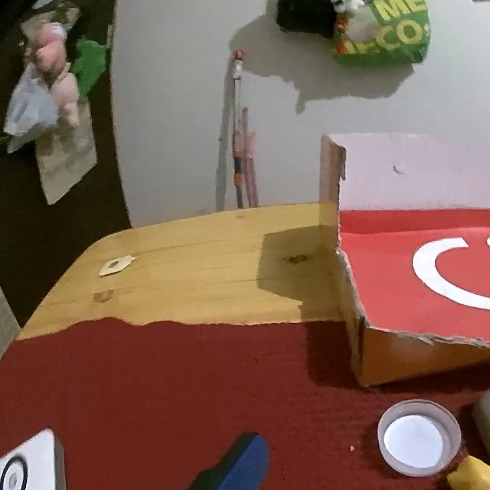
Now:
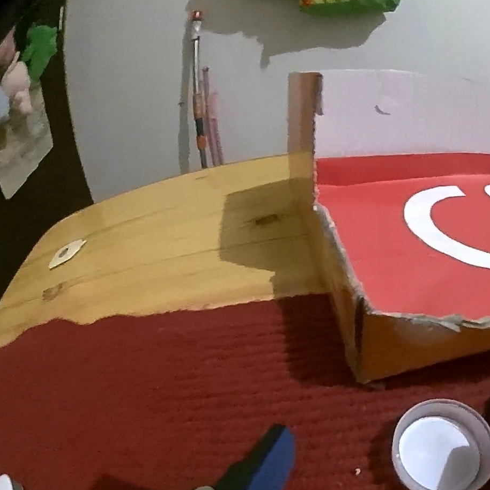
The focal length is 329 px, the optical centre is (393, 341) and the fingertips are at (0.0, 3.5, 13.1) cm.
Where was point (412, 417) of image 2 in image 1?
[397, 412]
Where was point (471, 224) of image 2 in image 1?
[470, 272]
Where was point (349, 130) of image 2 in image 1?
[369, 187]
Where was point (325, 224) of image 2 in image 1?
[344, 265]
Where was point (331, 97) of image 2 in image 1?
[353, 162]
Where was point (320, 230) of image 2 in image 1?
[340, 269]
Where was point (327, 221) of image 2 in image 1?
[345, 262]
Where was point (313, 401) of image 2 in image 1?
[323, 397]
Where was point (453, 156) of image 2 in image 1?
[461, 211]
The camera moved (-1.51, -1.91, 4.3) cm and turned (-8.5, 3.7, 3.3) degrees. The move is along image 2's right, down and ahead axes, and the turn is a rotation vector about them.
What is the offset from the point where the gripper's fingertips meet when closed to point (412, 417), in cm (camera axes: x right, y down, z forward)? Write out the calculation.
In image 1: (397, 412)
Lens distortion: small
Without the rotation = (397, 412) rotated by (8.5, -3.7, -3.3) degrees = (378, 362)
Shift in y = 362 - 417 = -55 px
Pixels from centre = 362 - 341 = 21 px
Depth = (focal length * move down - pixels from centre * move ahead) / shift = (329 * (-1.91) - 21 * 4.3) / (-55) = (-628.39 - 90.3) / (-55) = -718.69 / (-55) = 13.1 cm
Right of the camera = (x - centre x) * depth / focal length = (412 - 393) * 13.1 / 329 = 0.8 cm
Down from the camera = (y - centre y) * depth / focal length = (417 - 341) * 13.1 / 329 = 3.0 cm
Offset = (right, down, depth) - fingertips = (0.8, 3.0, 13.1) - (0.0, 3.5, 13.1) = (0.8, -0.5, 0.0) cm
Between the fingers? yes
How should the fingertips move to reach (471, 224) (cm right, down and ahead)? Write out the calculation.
In image 1: (470, 272)
Lens distortion: too large to triangulate
Depth ~ 24.4 cm
Right of the camera ~ 6.1 cm
Down from the camera ~ -9.2 cm
Offset = (right, down, depth) - fingertips = (6.1, -9.2, 24.4) - (0.0, 3.5, 13.1) = (6.1, -12.7, 11.3) cm
Between the fingers? no
